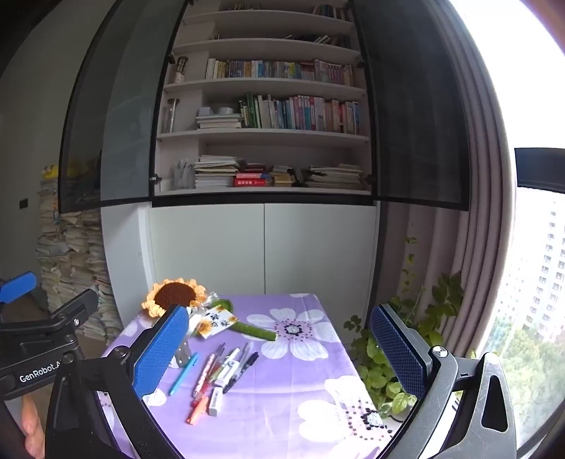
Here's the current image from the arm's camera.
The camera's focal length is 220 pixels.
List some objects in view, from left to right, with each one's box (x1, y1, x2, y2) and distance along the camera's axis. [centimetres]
- crochet sunflower: [142, 278, 207, 318], 55.2 cm
- orange marker: [186, 395, 209, 425], 27.4 cm
- stacked paper pile: [195, 155, 240, 189], 89.0 cm
- stacked paper pile: [196, 114, 242, 129], 83.6 cm
- book: [205, 58, 216, 80], 79.3 cm
- white eraser: [208, 387, 223, 416], 29.3 cm
- white eraser: [214, 360, 239, 388], 36.2 cm
- red book: [234, 178, 267, 187], 87.8 cm
- book: [257, 95, 271, 129], 93.4 cm
- book: [267, 95, 278, 129], 95.3 cm
- stacked paper pile: [306, 164, 364, 190], 102.0 cm
- green potted plant: [344, 237, 464, 417], 52.7 cm

